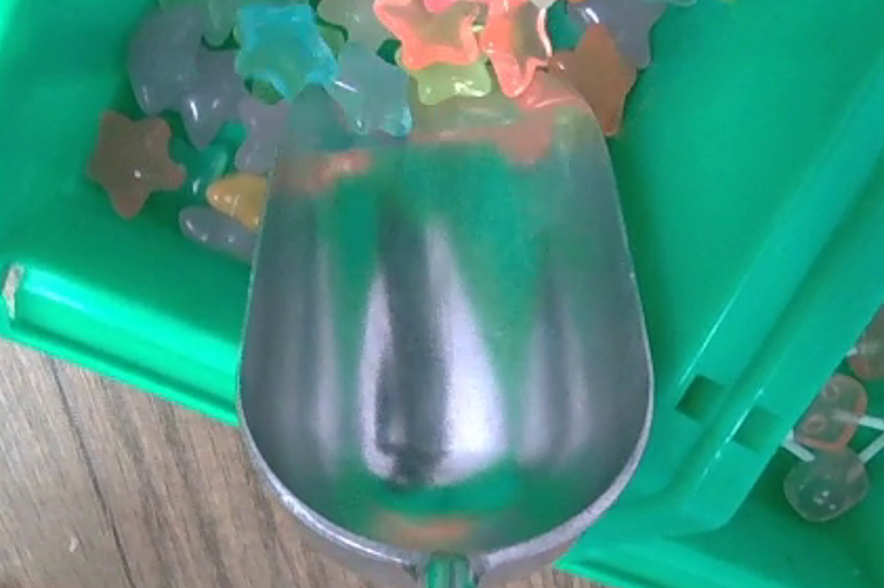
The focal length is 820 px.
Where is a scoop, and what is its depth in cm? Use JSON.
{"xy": [446, 381], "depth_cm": 11.1}
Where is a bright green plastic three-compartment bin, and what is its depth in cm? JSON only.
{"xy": [809, 118], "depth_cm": 12.4}
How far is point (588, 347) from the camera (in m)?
0.12
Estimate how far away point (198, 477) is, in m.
0.21
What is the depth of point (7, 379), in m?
0.19
